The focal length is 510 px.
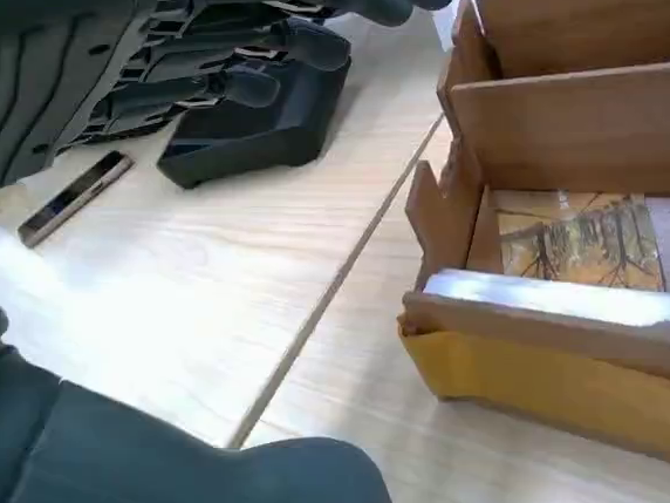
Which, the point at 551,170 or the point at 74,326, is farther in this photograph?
the point at 74,326

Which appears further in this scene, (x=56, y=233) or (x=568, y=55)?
(x=56, y=233)

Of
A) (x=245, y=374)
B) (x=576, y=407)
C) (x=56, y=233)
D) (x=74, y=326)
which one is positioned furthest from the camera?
(x=56, y=233)

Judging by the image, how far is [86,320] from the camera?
15.63 inches

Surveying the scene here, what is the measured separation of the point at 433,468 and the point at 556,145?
130 mm

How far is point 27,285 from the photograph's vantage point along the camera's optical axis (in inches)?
19.86

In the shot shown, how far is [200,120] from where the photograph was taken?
19.36 inches

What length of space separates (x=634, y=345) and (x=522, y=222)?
0.080 m

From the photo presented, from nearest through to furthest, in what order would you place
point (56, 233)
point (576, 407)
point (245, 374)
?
1. point (576, 407)
2. point (245, 374)
3. point (56, 233)

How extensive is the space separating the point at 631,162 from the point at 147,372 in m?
0.280

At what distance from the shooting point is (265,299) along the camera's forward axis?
0.317 m

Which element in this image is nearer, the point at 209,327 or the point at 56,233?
the point at 209,327

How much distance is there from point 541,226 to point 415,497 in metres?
0.114

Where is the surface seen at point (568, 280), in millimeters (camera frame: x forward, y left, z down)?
(187, -85, 11)

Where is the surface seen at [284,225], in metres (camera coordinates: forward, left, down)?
(0.372, 0.037, -0.019)

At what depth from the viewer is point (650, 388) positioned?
14.1 cm

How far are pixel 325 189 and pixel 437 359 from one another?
0.219 m

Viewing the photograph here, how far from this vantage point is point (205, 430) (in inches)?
10.19

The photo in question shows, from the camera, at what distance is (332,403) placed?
0.784ft

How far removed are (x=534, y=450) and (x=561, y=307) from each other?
0.199 ft

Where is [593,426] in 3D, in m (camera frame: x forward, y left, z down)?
(0.173, -0.088, 0.059)

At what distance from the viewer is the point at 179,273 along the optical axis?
38.9 centimetres

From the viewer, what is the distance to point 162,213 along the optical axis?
48.8cm
